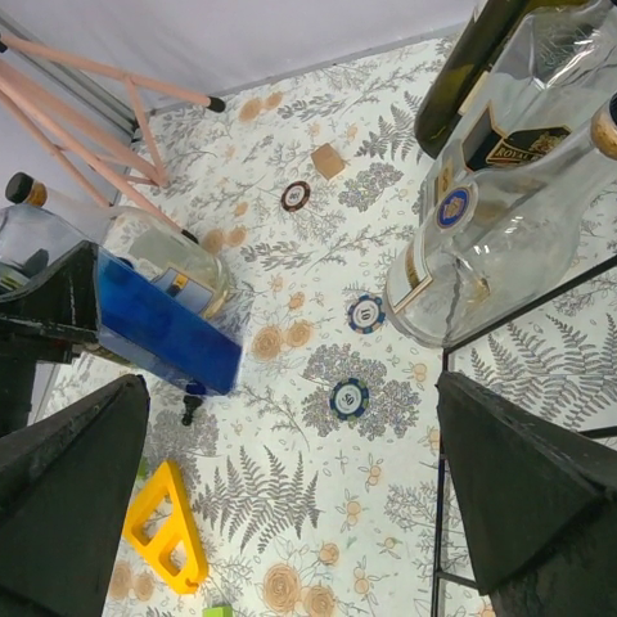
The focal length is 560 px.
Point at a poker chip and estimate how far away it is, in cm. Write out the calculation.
Pixel: (351, 391)
Opposite edges: (348, 378), (348, 419)
Size in pixels = 419 - 378 = 41 px
True size ≈ 3.8 cm
Distance = focal length * true size / size in pixels = 560 * 3.8 / 41 = 51.9 cm
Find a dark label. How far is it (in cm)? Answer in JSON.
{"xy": [495, 148], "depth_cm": 36.3}
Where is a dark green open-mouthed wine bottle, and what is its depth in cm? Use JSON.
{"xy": [487, 31], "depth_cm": 39.2}
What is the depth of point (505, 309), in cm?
35.8
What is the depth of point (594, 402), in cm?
39.8
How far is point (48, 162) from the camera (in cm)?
88.5
